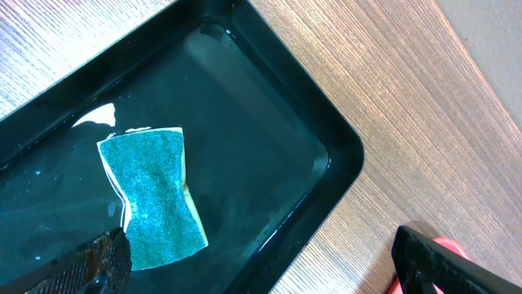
(1) How far above or below the gripper's pointing line does the black tray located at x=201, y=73 sit in the in-hand camera, in mm?
Solution: Up: 32 mm
(2) Is the gripper more to the left than the sponge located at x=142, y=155 is? Write 1 for yes and 0 for no.
Solution: 0
(3) Relative to my fingertips, how far to the side is the black tray, in mm?
Solution: Left: 49 mm
(4) How far is the sponge beyond where the jaws currently end, along the gripper axis, in mm?
Solution: 79 mm
